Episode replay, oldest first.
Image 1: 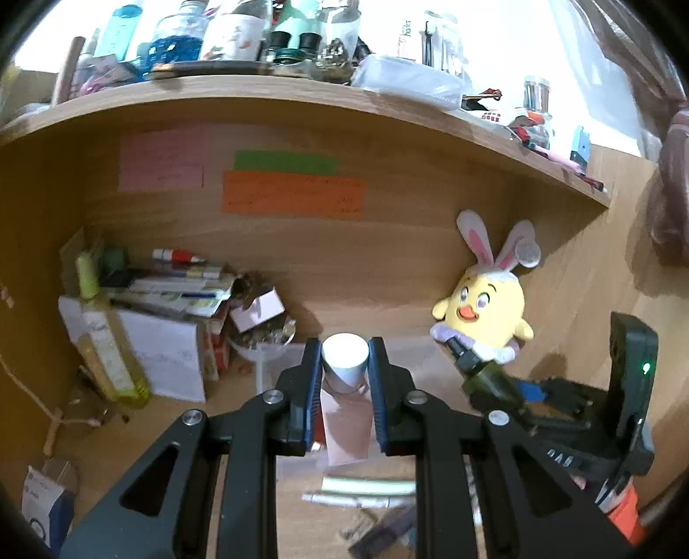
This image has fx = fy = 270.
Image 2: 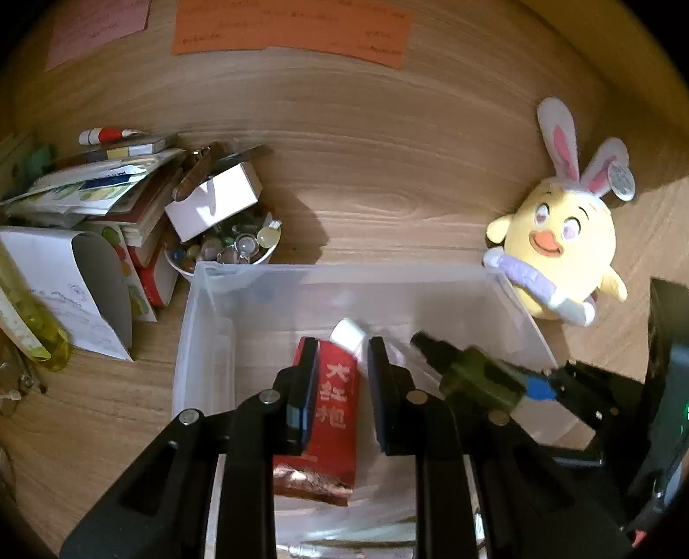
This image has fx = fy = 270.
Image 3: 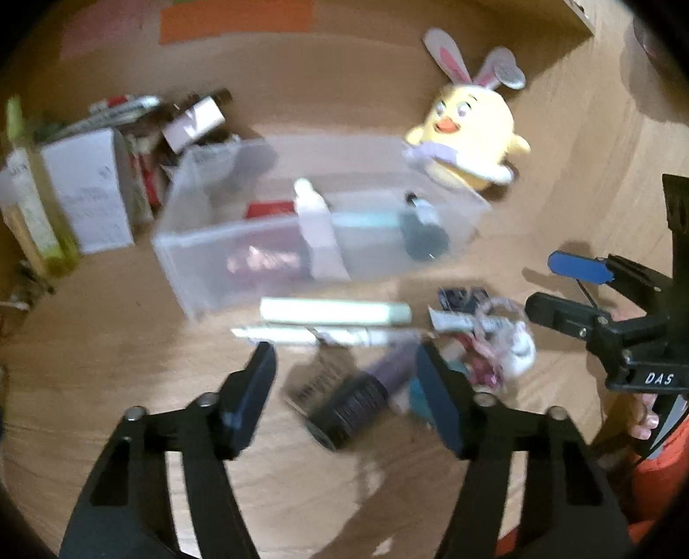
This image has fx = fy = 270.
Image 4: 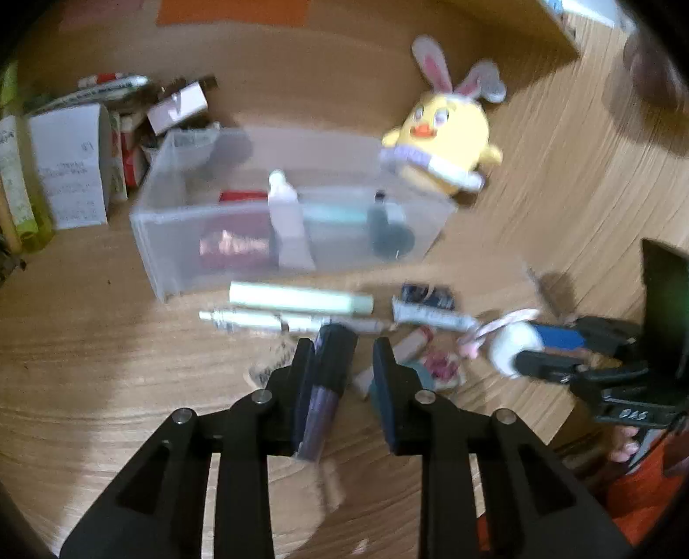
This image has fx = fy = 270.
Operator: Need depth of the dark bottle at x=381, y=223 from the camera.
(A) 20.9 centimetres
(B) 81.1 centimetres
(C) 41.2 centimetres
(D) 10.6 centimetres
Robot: A
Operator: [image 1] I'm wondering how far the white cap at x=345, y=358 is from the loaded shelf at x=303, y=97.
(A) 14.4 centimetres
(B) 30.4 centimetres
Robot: A
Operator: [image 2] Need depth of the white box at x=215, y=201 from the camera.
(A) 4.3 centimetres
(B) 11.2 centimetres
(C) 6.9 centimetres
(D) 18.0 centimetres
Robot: D
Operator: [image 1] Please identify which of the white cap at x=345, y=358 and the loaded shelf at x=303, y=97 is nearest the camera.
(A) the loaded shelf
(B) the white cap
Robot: B
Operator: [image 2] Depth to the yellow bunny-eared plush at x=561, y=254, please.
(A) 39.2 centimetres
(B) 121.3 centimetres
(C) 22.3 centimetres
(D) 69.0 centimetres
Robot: C
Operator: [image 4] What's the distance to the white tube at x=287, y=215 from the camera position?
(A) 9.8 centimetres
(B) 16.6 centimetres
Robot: B
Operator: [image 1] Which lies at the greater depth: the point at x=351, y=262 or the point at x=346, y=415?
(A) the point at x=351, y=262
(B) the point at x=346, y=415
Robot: A
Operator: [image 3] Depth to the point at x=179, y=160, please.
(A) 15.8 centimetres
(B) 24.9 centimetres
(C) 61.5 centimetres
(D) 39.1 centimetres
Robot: B
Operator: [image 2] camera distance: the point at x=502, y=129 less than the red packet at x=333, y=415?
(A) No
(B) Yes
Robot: A
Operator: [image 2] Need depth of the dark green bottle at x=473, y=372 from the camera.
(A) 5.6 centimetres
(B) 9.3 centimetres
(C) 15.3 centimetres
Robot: C
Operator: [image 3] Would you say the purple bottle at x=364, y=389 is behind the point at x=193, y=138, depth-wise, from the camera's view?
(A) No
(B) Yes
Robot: A
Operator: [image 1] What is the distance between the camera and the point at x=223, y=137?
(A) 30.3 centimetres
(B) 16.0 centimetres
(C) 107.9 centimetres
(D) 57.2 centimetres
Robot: A
